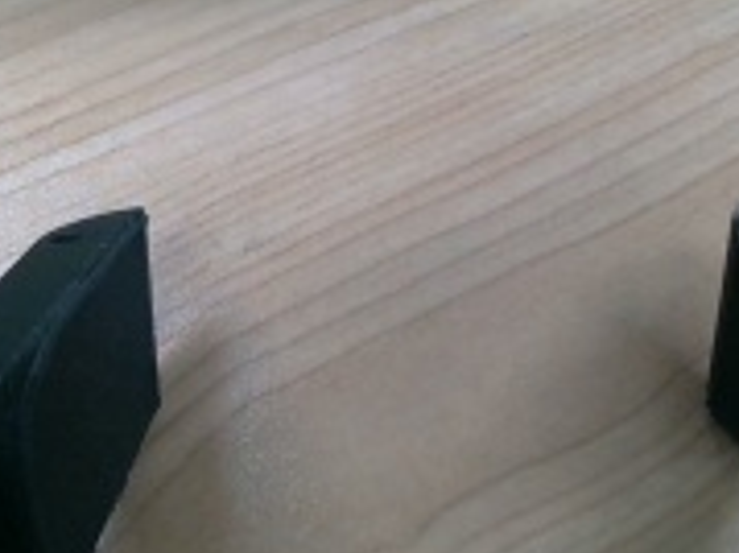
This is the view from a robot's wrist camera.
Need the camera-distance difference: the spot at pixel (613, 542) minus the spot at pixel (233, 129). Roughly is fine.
-2 centimeters

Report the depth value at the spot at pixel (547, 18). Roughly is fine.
17 centimeters

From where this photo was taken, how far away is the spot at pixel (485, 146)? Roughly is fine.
16 centimeters

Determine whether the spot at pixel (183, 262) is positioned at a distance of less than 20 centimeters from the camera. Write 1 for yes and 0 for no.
1

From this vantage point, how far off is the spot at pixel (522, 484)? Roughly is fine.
13 centimeters

